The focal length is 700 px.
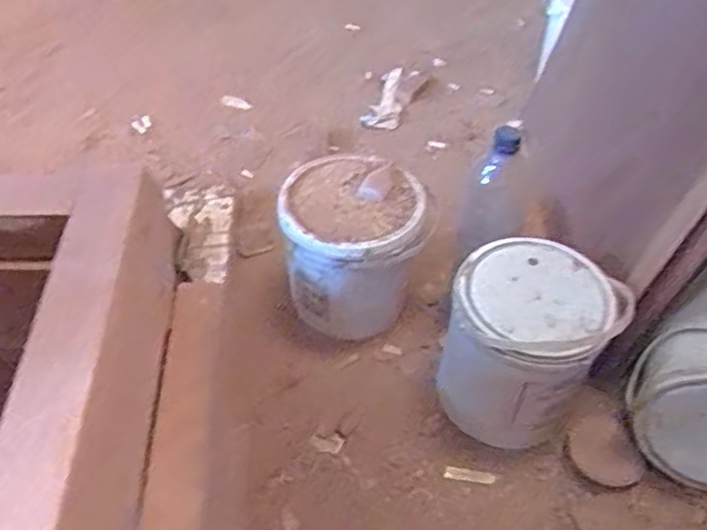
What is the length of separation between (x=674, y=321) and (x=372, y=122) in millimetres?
760

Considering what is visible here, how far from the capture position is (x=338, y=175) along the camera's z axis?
97.7cm

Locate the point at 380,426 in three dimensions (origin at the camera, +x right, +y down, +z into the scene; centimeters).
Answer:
(3.5, 21.2, 91.8)

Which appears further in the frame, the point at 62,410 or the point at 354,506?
the point at 354,506

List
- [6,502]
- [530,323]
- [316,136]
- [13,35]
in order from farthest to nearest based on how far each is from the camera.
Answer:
[13,35], [316,136], [530,323], [6,502]

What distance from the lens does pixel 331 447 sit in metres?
0.894

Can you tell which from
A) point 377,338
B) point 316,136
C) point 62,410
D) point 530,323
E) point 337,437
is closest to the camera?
point 62,410

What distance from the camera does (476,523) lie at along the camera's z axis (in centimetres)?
83.5

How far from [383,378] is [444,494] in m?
0.181

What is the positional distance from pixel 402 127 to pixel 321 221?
23.84 inches

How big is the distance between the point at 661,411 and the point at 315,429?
0.417 metres

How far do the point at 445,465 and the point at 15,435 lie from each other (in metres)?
0.658

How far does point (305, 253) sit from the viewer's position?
2.905 feet

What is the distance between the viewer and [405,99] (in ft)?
5.091

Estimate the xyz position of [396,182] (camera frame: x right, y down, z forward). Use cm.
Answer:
(5.9, -11.2, 95.5)

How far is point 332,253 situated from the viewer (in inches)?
34.05

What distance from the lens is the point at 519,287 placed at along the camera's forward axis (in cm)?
82.7

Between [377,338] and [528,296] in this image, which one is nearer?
[528,296]

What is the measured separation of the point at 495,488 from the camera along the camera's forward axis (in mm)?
864

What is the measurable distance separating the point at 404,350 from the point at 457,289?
0.693 ft

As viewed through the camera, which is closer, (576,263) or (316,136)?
(576,263)

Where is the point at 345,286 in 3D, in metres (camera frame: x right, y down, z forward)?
(-0.010, 0.028, 0.902)

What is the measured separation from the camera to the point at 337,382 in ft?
3.198
